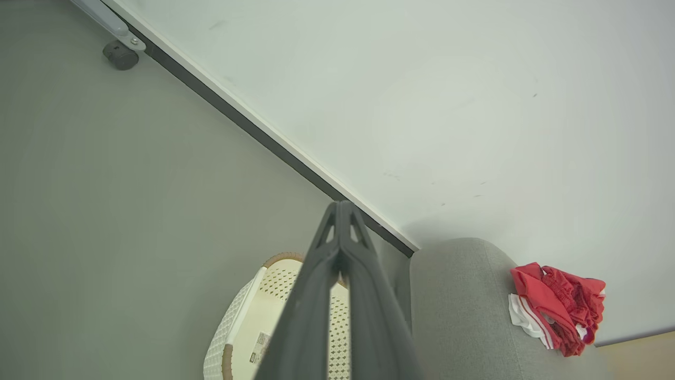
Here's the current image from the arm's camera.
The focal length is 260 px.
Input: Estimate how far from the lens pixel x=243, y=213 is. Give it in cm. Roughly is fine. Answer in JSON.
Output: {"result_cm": 59}
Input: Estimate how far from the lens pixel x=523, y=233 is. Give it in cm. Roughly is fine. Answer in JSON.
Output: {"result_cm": 80}
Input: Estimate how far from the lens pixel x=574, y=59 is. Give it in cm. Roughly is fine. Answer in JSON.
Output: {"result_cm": 49}
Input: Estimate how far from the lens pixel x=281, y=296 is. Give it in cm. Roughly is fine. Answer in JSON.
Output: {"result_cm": 52}
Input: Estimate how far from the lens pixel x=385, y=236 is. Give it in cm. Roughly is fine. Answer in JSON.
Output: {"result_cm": 88}
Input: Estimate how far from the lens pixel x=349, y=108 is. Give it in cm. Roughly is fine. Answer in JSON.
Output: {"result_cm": 63}
